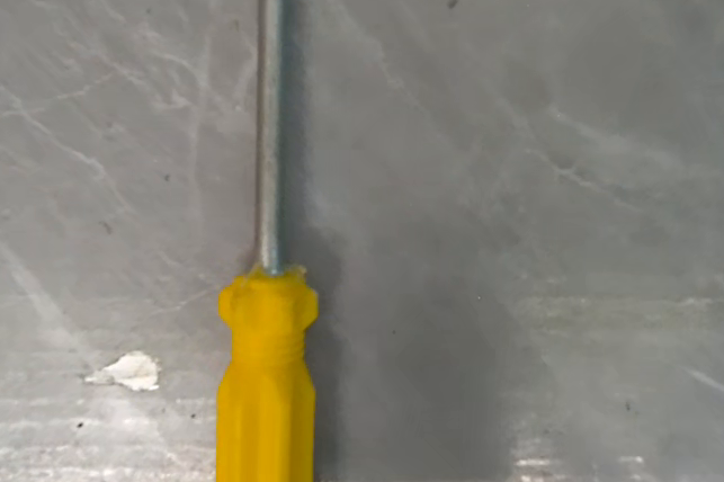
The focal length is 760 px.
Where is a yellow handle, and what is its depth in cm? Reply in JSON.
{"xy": [269, 308], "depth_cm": 13.1}
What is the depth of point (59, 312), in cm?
14.3
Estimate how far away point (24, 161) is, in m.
0.139
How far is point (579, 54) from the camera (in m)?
0.139
